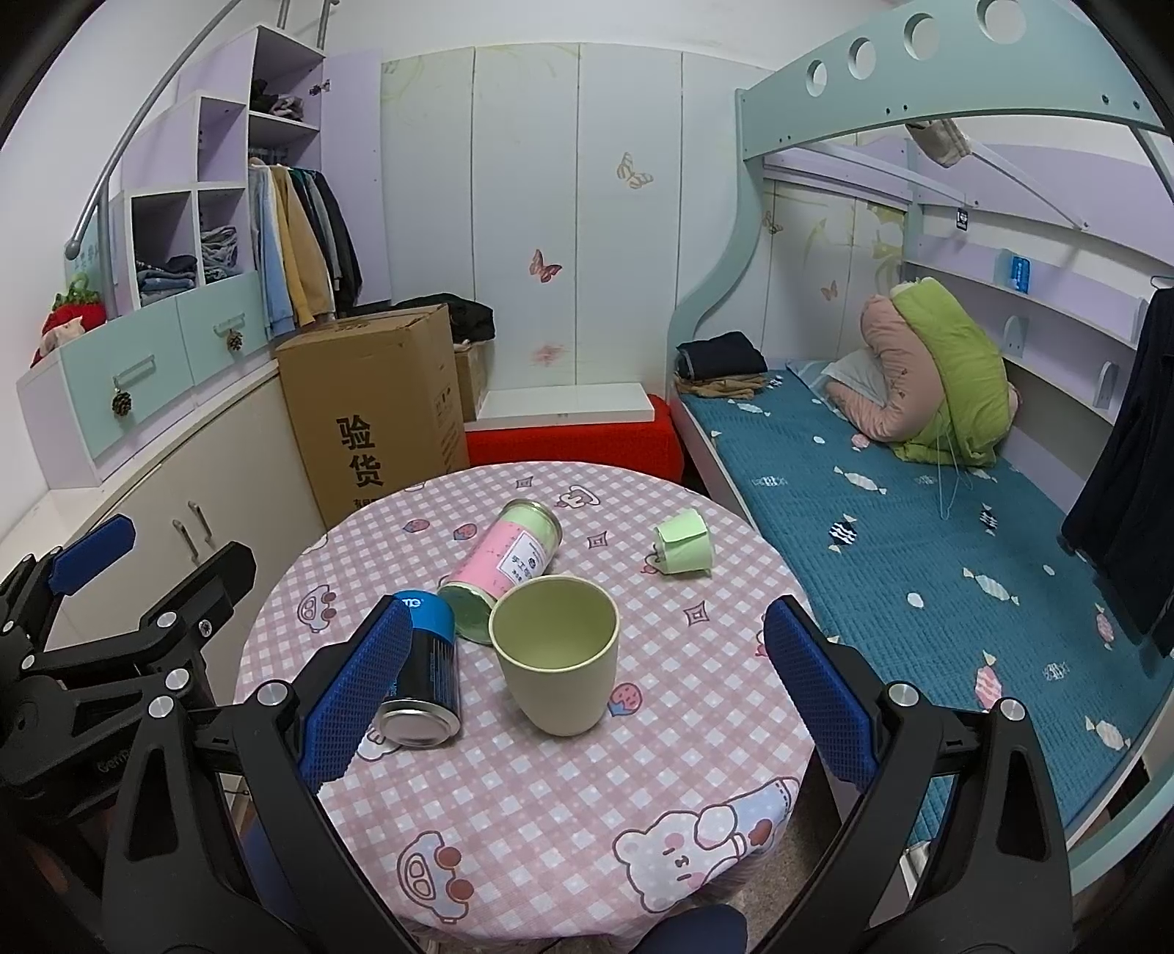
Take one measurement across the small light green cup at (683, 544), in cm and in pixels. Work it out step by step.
Real span ≈ 6.3 cm
Edges: (683, 509), (683, 574)
Span in pixels = 574 − 509 = 65 px
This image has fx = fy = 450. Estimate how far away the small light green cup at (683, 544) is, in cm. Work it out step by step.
Distance from the camera = focal length × real span / span in pixels = 450 × 6.3 / 65 = 43.6 cm
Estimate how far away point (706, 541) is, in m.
0.415
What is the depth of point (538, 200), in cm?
148.8
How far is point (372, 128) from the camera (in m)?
1.203
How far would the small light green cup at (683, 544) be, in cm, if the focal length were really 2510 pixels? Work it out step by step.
Distance from the camera = focal length × real span / span in pixels = 2510 × 6.3 / 65 = 243.3 cm
